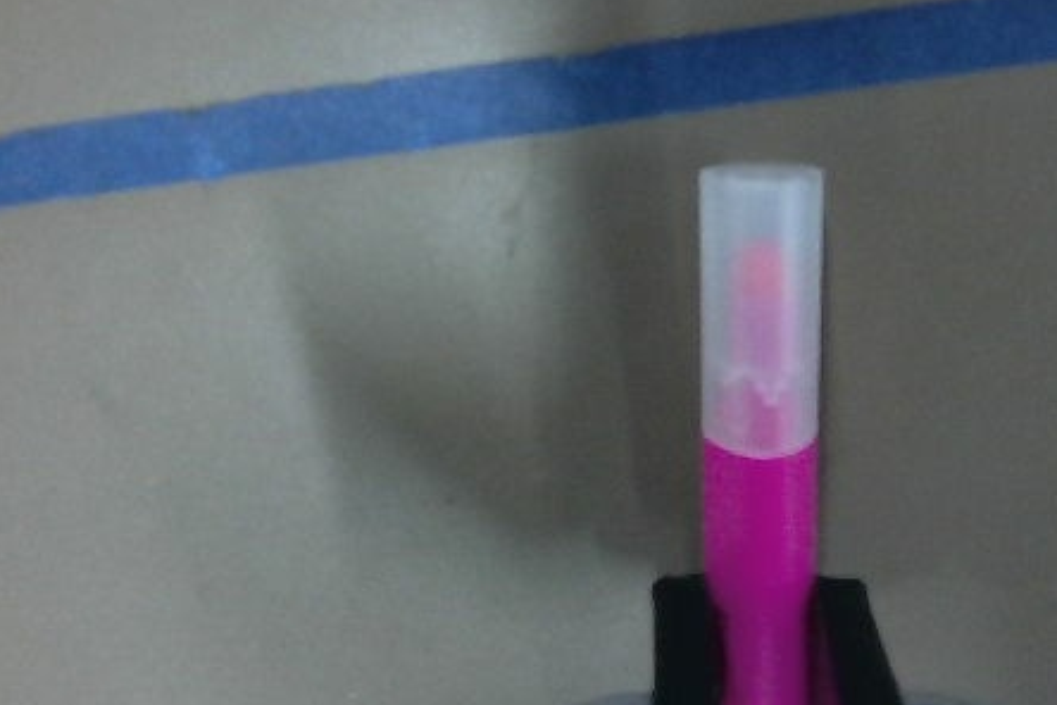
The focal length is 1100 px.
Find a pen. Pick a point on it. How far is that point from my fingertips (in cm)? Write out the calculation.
Where the fingertips would meet: at (758, 648), depth ≈ 16.0 cm
Pen: at (758, 210), depth ≈ 13.9 cm
Forward = object depth − fingertip depth = 13.9 − 16.0 = -2.1 cm
Right of the fingertips ≈ -0.2 cm
Down from the fingertips ≈ -6.3 cm
Straight-line distance = √(forward² + right² + down²) = √((-2.1)² + (-0.2)² + (-6.3)²) = 6.6 cm
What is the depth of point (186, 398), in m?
0.161
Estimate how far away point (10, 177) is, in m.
0.153
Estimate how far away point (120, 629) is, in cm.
17.0
